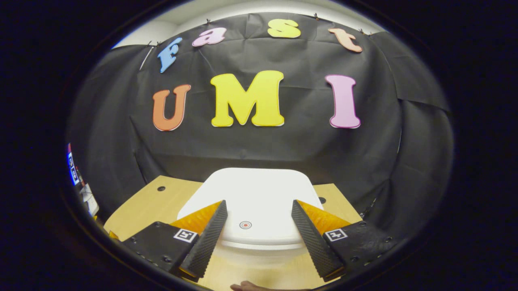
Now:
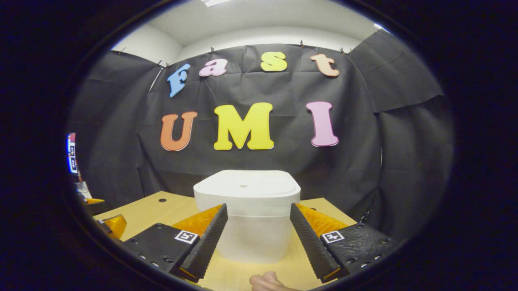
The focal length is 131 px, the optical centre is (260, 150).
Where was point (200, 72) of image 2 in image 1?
[194, 43]
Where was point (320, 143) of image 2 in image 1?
[339, 124]
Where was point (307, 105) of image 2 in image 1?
[327, 77]
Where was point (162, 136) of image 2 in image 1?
[154, 115]
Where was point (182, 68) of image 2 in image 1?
[174, 43]
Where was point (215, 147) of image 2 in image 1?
[213, 123]
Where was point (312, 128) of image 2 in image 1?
[332, 104]
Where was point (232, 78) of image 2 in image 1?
[231, 44]
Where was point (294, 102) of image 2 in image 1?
[310, 72]
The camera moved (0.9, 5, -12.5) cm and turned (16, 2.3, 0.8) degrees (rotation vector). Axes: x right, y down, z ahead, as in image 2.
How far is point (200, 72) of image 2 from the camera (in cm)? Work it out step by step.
Match in image 1: (194, 43)
Lens distortion: too large to triangulate
Depth by eye ≈ 75.1 cm
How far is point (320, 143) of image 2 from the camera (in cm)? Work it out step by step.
Match in image 1: (339, 124)
Lens distortion: too large to triangulate
Depth by eye ≈ 66.9 cm
